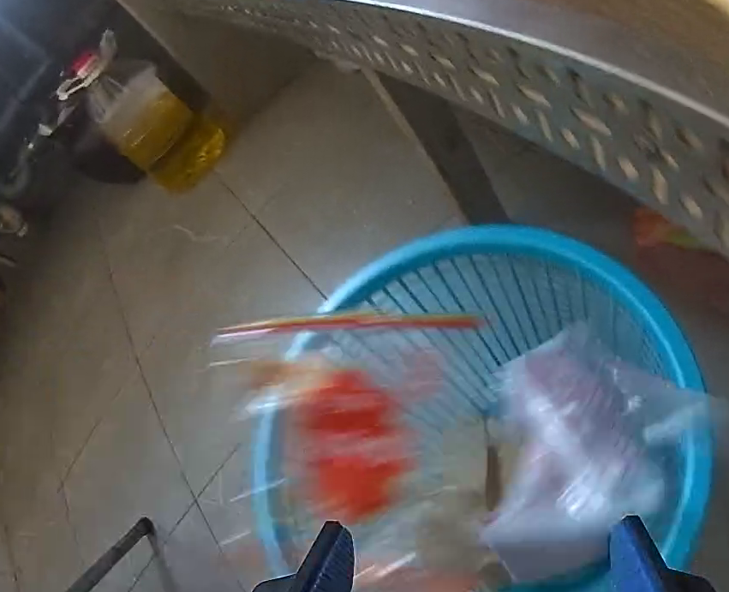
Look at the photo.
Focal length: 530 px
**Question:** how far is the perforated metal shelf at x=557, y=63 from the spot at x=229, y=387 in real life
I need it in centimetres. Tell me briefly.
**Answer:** Around 60.1 centimetres, point to point.

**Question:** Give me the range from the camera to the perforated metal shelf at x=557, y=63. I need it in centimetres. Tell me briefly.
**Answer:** Around 18.2 centimetres.

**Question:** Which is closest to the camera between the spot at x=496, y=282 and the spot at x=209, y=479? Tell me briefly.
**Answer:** The spot at x=496, y=282 sits closer.

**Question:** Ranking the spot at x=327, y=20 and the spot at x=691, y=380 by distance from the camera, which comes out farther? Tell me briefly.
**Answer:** It's the spot at x=327, y=20.

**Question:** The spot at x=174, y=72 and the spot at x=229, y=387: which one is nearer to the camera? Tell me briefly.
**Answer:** The spot at x=229, y=387 is closer.

